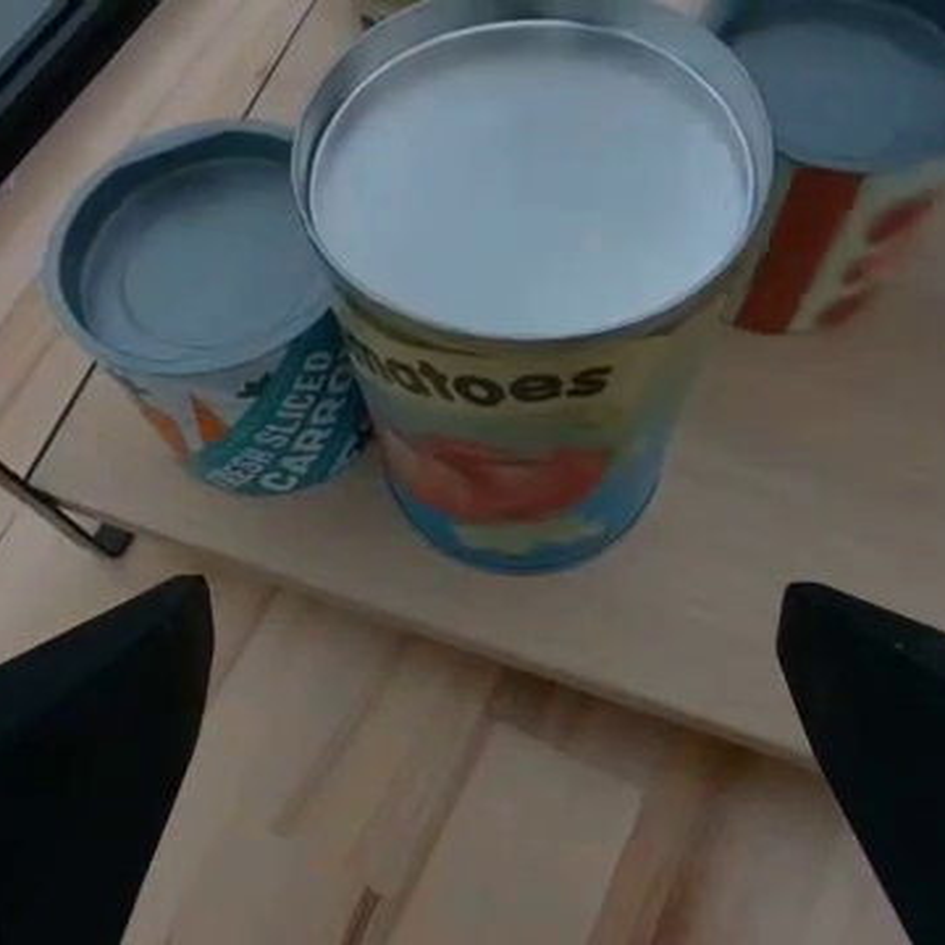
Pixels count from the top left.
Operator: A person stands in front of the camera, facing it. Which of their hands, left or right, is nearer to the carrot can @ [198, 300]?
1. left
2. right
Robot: 2.
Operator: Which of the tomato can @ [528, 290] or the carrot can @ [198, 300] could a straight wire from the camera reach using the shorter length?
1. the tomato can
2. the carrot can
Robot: 1.
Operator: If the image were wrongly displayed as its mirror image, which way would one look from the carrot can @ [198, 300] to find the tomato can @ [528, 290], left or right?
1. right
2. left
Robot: 2.
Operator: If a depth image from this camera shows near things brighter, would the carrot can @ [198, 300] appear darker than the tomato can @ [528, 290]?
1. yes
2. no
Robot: 1.
